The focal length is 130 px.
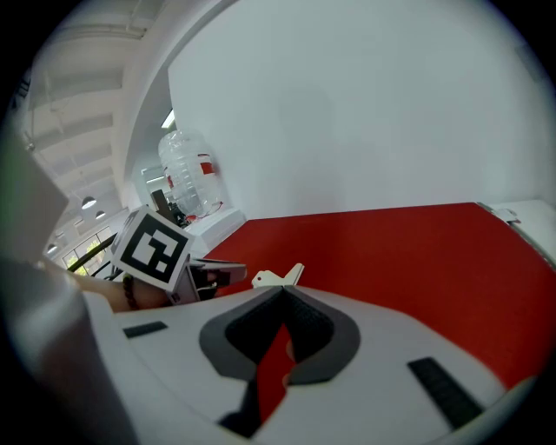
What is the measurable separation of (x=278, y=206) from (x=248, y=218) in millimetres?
216

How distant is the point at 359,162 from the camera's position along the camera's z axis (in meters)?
0.430

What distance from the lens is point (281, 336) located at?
0.175 m

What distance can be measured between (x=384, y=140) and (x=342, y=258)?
44.7 centimetres

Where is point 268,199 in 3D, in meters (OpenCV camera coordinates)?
(-0.061, -0.111, 0.652)

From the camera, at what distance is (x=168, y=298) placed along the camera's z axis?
96mm

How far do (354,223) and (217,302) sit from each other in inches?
18.53

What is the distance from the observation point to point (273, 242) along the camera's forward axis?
0.471 meters

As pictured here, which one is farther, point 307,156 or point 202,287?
point 307,156

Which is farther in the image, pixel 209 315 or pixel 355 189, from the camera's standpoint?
pixel 355 189

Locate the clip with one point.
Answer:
[291,277]

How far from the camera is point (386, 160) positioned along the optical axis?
0.384 meters

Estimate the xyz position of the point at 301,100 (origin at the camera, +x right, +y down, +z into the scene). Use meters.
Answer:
(0.080, -0.468, 0.397)

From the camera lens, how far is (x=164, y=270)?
97mm

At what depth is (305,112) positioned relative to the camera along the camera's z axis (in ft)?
1.366

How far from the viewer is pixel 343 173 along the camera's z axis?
18.50 inches

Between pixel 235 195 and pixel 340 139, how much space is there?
1.940ft

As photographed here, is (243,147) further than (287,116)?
Yes
